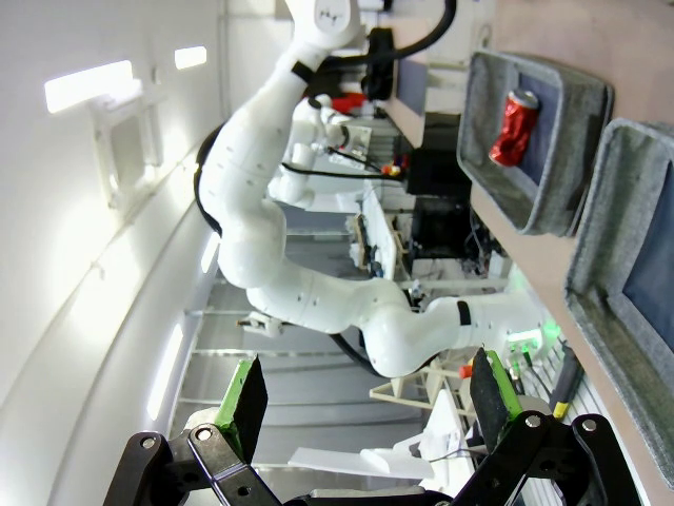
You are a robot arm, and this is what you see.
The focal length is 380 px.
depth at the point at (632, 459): 0.3 meters.
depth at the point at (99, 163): 2.1 meters.
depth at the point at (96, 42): 1.9 meters.
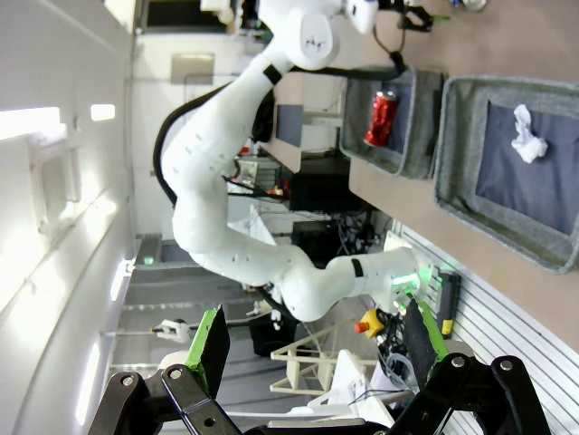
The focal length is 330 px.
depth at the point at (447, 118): 0.5 meters.
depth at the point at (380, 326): 1.0 meters.
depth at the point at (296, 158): 1.9 meters.
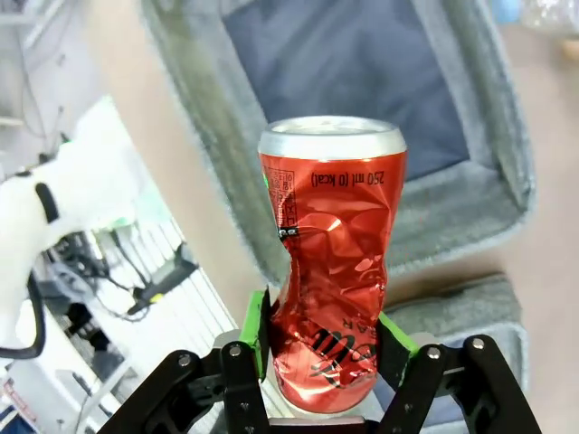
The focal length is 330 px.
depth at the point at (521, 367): 0.3 meters.
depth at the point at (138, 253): 0.6 meters.
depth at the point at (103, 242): 0.6 meters.
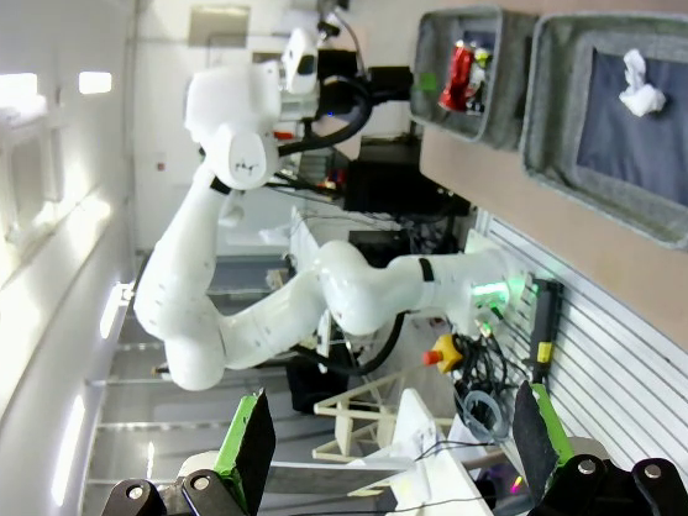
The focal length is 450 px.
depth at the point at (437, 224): 2.7 meters.
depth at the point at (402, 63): 3.1 meters.
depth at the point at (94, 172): 3.9 meters.
